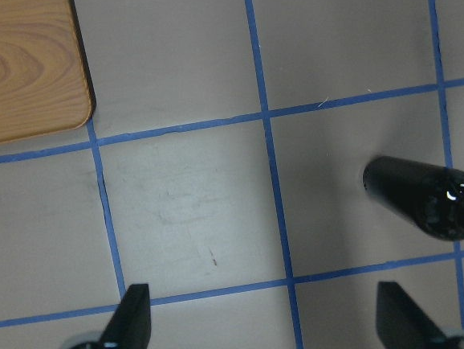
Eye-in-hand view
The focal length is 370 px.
Measured against the claw, the bottle at (441, 199) lies right.
The fingertips would draw even with the bottle at (441, 199) after a forward move of 18.3 centimeters.
